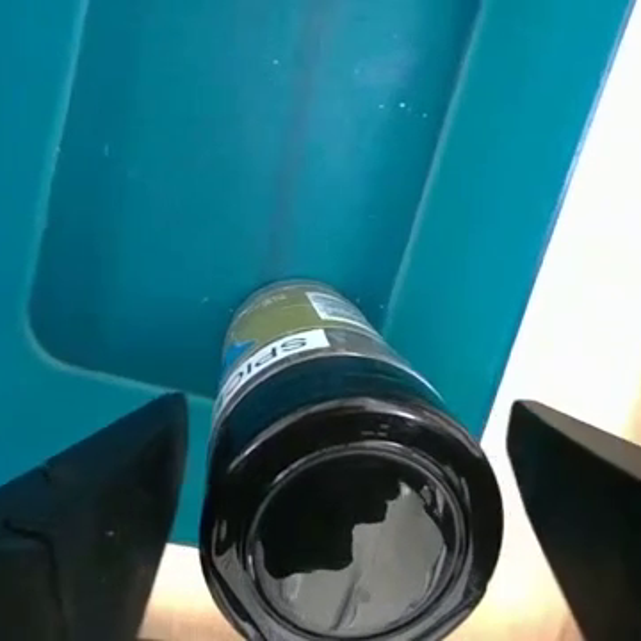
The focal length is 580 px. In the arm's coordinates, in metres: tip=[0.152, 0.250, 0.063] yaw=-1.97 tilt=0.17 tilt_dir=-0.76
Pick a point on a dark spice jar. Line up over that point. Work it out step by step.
Dark spice jar: at (351, 536)
Spot straight below the gripper: (353, 420)
Offset right in the picture ≈ -0.004 m
Offset up in the picture ≈ -0.006 m
Picture right, in the arm's axes = (cos(yaw), sin(yaw)) = (cos(-1.97), sin(-1.97)) = (-0.389, -0.921)
Picture up, in the arm's axes = (-sin(yaw), cos(yaw)) = (0.921, -0.389)
Move = offset right × picture right + offset up × picture up = -0.004 × (-0.389, -0.921) + (-0.006) × (0.921, -0.389) = (-0.004, 0.006) m
Goal = tip + move = (0.152, 0.250) + (-0.004, 0.006) = (0.148, 0.256) m
Distance to move = √((-0.004)² + 0.006²) = 0.007 m
Lined up already (within 0.02 m)? 0.007 < 0.02, so yes
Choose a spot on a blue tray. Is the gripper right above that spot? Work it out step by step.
Blue tray: at (157, 154)
Spot straight below the gripper: (353, 420)
Offset right in the picture ≈ -0.047 m
Offset up in the picture ≈ 0.055 m
Picture right, in the arm's axes = (cos(yaw), sin(yaw)) = (cos(-1.97), sin(-1.97)) = (-0.389, -0.921)
Picture up, in the arm's axes = (-sin(yaw), cos(yaw)) = (0.921, -0.389)
Move = offset right × picture right + offset up × picture up = -0.047 × (-0.389, -0.921) + 0.055 × (0.921, -0.389) = (0.069, 0.022) m
Goal = tip + move = (0.152, 0.250) + (0.069, 0.022) = (0.221, 0.272) m
Distance to move = √(0.069² + 0.022²) = 0.072 m
Lined up (within 0.02 m)? 0.072 ≥ 0.02, so no
